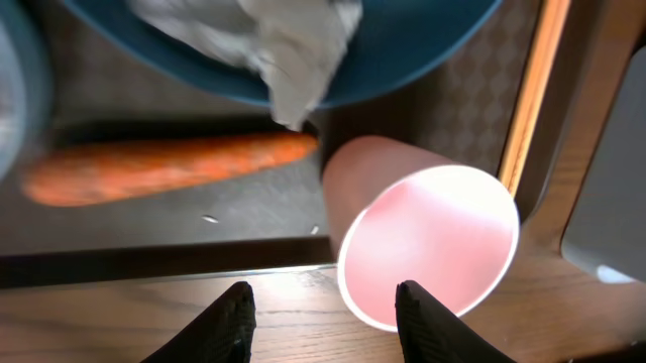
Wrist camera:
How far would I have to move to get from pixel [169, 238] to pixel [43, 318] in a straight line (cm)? 9.3
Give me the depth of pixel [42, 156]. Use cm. 13.9
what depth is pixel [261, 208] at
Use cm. 19.8
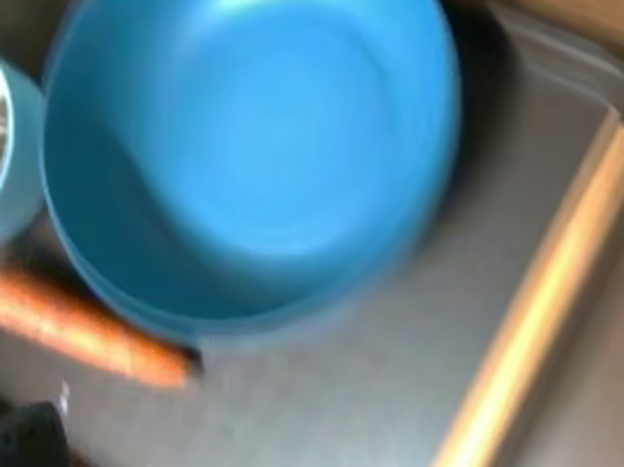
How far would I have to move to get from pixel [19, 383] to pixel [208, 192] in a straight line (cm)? 14.6
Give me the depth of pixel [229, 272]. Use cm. 37.9
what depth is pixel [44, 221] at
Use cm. 43.5
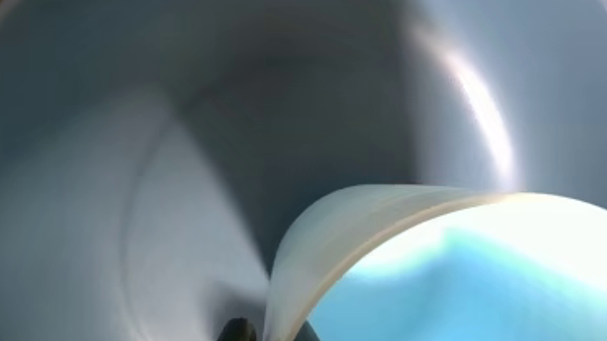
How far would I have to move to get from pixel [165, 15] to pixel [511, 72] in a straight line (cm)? 10.9
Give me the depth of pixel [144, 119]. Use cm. 15.3
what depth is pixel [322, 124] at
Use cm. 17.5
